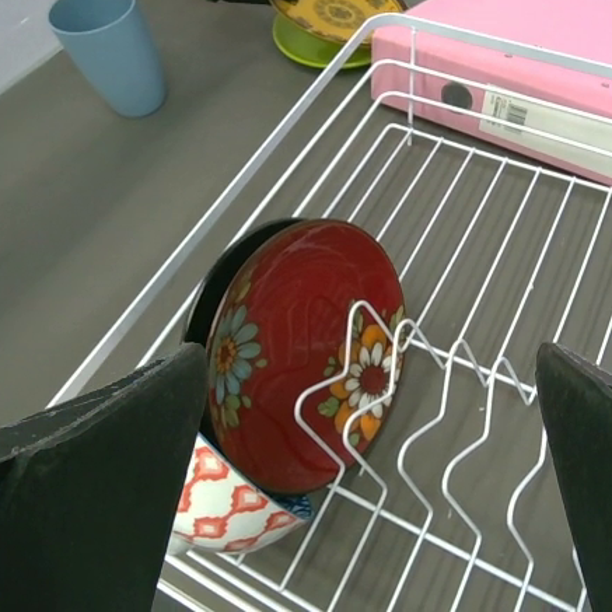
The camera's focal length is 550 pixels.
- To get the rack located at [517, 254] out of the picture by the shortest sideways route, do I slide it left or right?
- right
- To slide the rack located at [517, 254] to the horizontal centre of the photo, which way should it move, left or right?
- left
